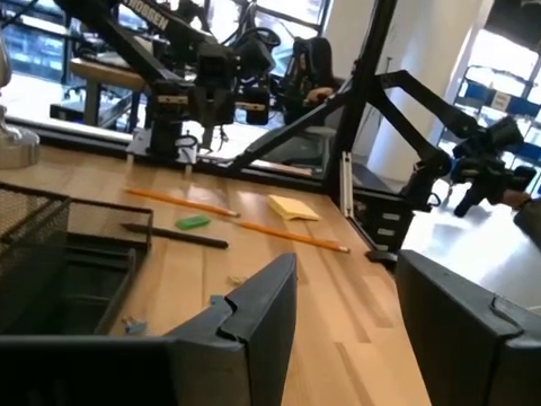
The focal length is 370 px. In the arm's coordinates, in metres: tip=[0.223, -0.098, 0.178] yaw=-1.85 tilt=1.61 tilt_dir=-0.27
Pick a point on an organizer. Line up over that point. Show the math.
Organizer: pixel (49, 258)
Going straight down, the gripper lands: below the image
Gap right in the image: about -0.191 m
Gap up in the image: about 0.164 m
Image right, in the arm's axes = (cos(yaw), sin(yaw)) = (cos(-1.85), sin(-1.85)) = (-0.276, -0.961)
Image up, in the arm's axes = (-sin(yaw), cos(yaw)) = (0.961, -0.276)
Move = gap right * image right + gap up * image up = -0.191 * (-0.276, -0.961) + 0.164 * (0.961, -0.276) = (0.210, 0.138) m
Goal = tip + move = (0.223, -0.098) + (0.210, 0.138) = (0.433, 0.040) m
Distance to move = sqrt(0.210^2 + 0.138^2) = 0.251 m
Lined up already (within 0.02 m)? 0.251 >= 0.02, so no
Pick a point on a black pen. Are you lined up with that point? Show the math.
Black pen: pixel (139, 229)
Going straight down, the gripper lands: below the image
Gap right in the image: about -0.188 m
Gap up in the image: about 0.326 m
Image right, in the arm's axes = (cos(yaw), sin(yaw)) = (cos(-1.85), sin(-1.85)) = (-0.276, -0.961)
Image up, in the arm's axes = (-sin(yaw), cos(yaw)) = (0.961, -0.276)
Move = gap right * image right + gap up * image up = -0.188 * (-0.276, -0.961) + 0.326 * (0.961, -0.276) = (0.365, 0.091) m
Goal = tip + move = (0.223, -0.098) + (0.365, 0.091) = (0.588, -0.007) m
Distance to move = sqrt(0.365^2 + 0.091^2) = 0.376 m
Lined up (within 0.02 m)? 0.376 >= 0.02, so no
